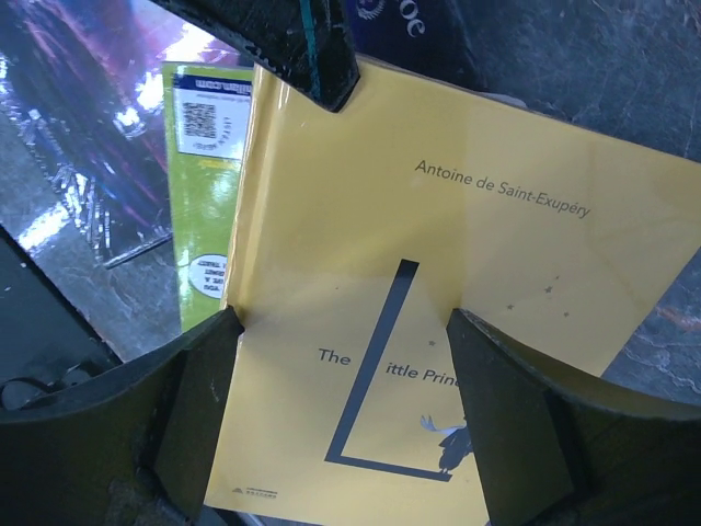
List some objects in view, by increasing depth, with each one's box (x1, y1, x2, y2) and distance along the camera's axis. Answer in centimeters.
yellow book: [206, 61, 701, 526]; 13.6 cm
green book: [163, 62, 253, 331]; 15.5 cm
dark blue book: [346, 0, 487, 91]; 18.0 cm

